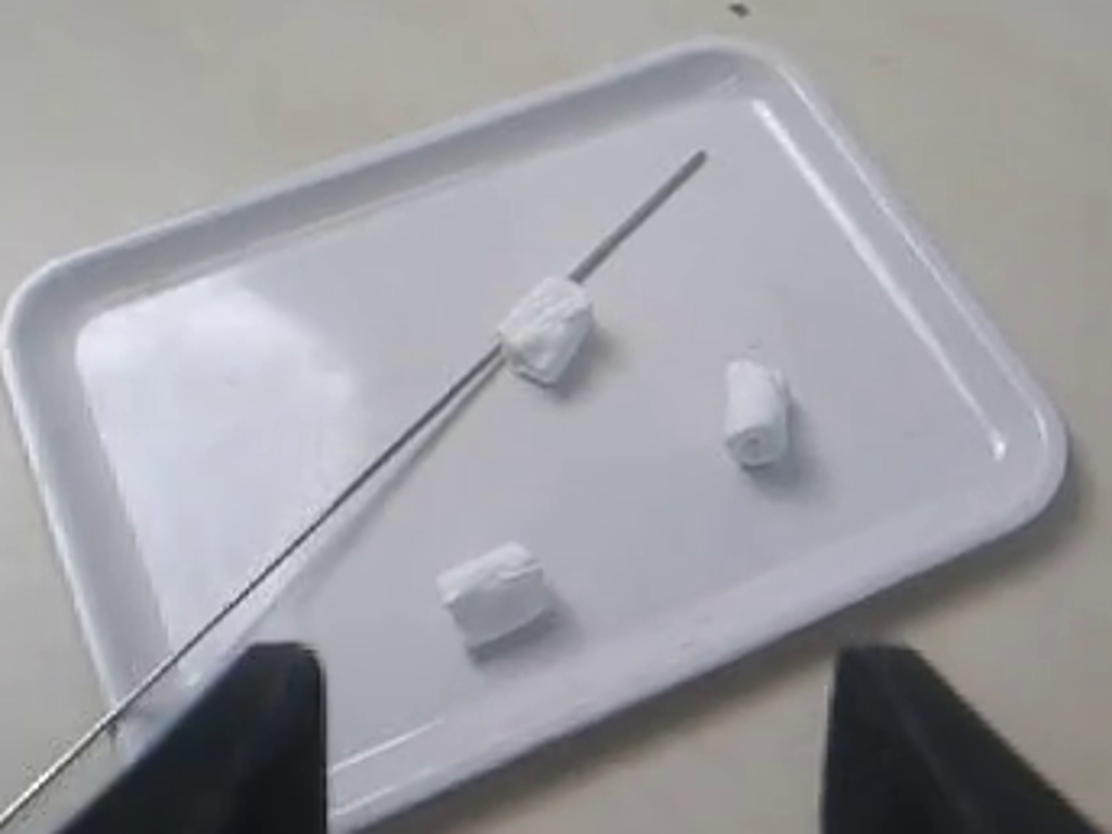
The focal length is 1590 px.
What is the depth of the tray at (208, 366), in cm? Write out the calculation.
True size ≈ 26.6 cm
Opposite edges: (75, 591), (955, 276)
Size in the image = √((955 − 75)² + (591 − 276)²) = 935 px
Distance from the camera = focal length × true size / size in the image = 1590 × 26.6 / 935 = 45.2 cm
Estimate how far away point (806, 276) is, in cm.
48.9
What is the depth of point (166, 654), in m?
0.420
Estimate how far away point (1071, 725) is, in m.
0.407
